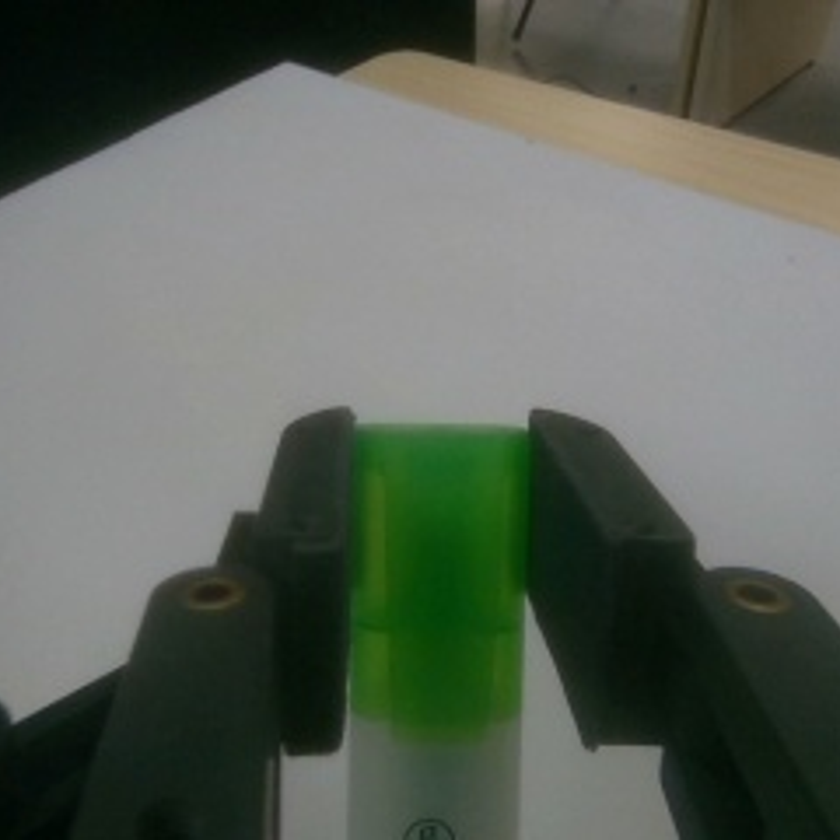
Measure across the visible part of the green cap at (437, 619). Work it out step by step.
Physical size ~ 3.8 cm
Opposite edges: (435, 740), (442, 428)
Size in the image = sqrt((442 - 435)**2 + (740 - 428)**2) = 312 px
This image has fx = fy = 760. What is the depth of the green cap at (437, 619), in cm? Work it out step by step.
Depth = focal length * physical size / size in the image = 760 * 3.8 / 312 = 9.3 cm
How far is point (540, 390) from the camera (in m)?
0.261
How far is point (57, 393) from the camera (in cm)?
29.1
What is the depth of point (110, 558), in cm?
23.4
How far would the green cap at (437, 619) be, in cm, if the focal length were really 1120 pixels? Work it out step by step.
Depth = focal length * physical size / size in the image = 1120 * 3.8 / 312 = 13.6 cm
